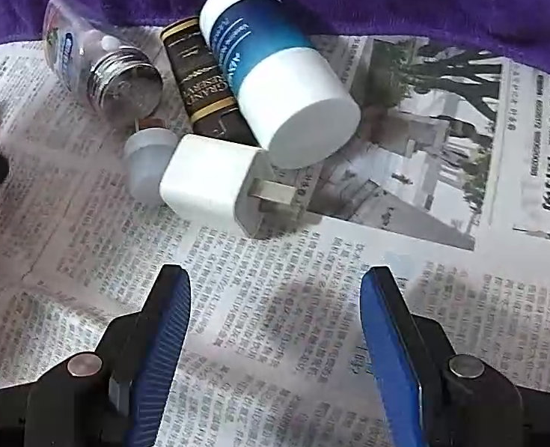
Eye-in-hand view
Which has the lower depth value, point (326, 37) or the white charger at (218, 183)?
The white charger at (218, 183).

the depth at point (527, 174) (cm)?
14.5 cm.

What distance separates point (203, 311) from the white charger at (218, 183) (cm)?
4.4 cm.

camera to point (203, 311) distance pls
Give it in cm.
15.3 cm.

